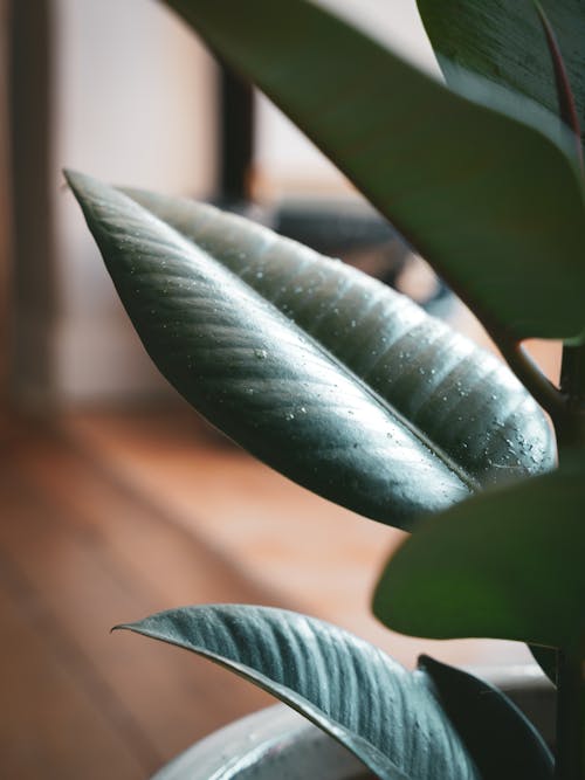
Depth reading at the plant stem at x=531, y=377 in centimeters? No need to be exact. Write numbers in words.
Fifty centimetres.
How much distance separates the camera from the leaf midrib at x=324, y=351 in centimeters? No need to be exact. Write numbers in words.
Fifty-seven centimetres.
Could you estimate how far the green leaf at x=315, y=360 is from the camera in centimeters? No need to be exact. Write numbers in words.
Fifty-five centimetres.
